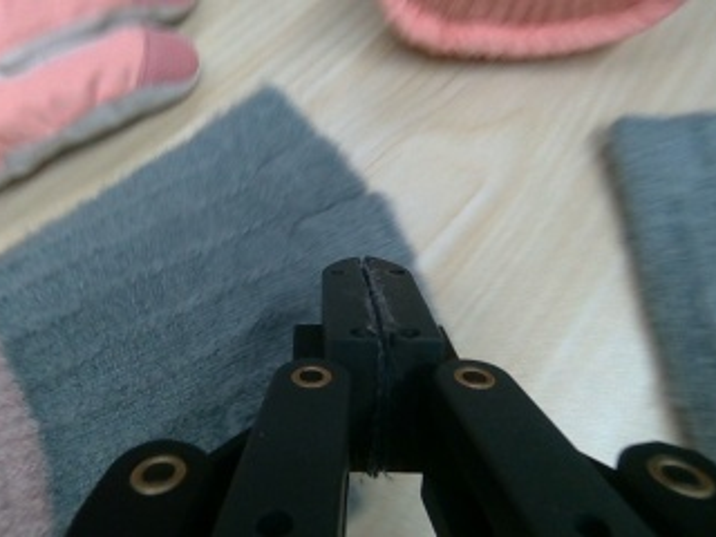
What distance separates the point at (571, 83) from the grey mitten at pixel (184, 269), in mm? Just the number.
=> 138
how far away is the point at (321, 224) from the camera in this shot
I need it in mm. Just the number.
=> 136
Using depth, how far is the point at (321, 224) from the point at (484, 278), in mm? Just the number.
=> 48
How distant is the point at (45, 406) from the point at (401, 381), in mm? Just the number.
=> 93
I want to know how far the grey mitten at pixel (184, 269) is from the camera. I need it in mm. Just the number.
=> 127
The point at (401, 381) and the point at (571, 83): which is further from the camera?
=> point at (571, 83)
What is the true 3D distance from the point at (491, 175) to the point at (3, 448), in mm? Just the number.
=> 151
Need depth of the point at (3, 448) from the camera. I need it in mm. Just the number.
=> 111
